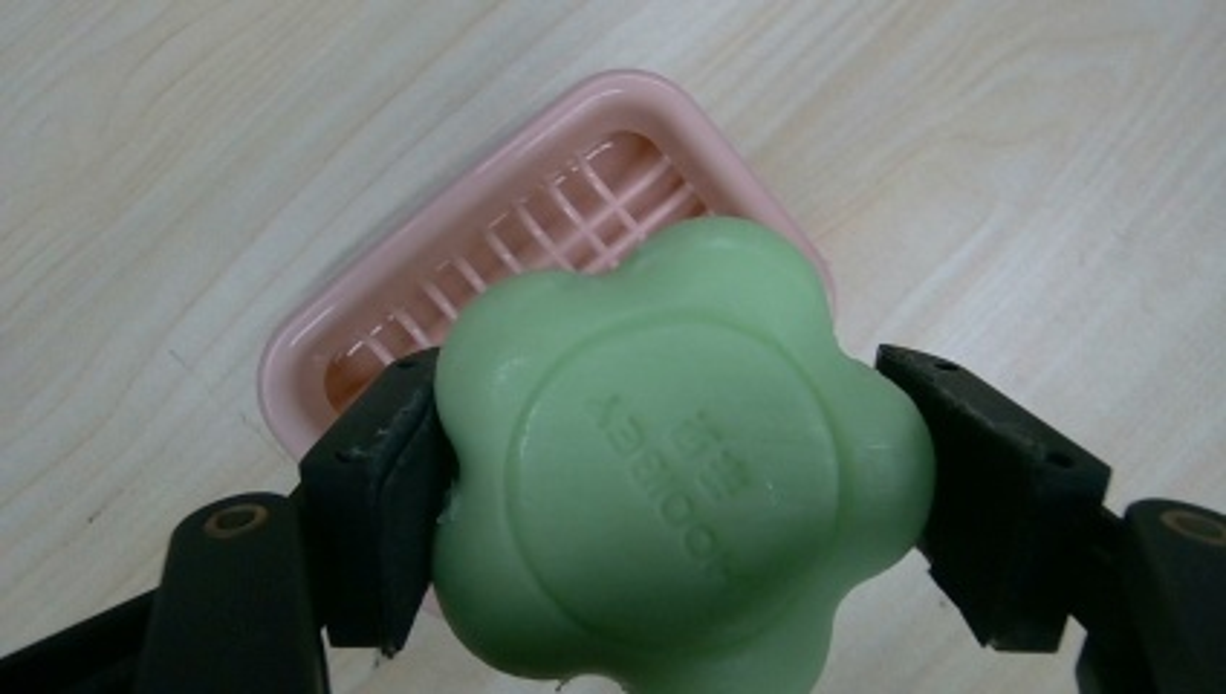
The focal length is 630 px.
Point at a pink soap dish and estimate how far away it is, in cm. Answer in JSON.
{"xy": [620, 166], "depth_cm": 16.1}
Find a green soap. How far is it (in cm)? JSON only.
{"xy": [695, 484], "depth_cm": 7.0}
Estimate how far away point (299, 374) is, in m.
0.142
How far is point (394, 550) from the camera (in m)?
0.069
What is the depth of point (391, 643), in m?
0.070
